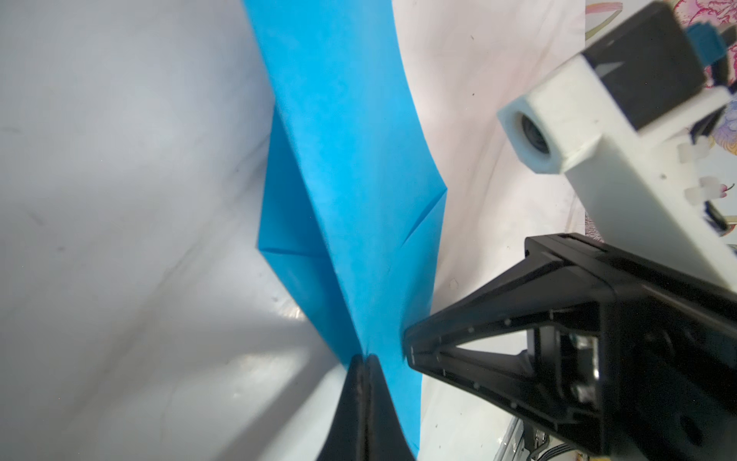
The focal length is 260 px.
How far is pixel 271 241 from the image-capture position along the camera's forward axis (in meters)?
0.081

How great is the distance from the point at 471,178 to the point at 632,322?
0.101 metres

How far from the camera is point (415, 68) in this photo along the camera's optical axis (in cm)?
11.9

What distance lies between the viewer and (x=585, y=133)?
8.6 cm

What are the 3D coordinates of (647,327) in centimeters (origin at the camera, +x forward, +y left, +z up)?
(8.9, -9.8, -3.3)

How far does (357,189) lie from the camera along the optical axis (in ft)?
0.294

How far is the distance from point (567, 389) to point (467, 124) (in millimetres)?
133

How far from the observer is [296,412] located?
3.65 inches

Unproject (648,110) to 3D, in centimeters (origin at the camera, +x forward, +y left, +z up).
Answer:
(8.1, -8.9, 3.4)

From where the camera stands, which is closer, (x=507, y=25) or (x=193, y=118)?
(x=193, y=118)

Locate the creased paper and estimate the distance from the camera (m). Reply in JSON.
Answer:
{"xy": [351, 159], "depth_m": 0.084}

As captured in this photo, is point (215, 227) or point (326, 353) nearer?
point (215, 227)

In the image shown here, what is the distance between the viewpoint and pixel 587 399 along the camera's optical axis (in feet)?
0.322

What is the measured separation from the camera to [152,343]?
0.206 ft

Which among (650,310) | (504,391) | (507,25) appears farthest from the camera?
(507,25)

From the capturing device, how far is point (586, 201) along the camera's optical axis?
0.113 m

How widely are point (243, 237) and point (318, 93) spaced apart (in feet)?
0.145

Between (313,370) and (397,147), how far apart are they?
8.8 cm
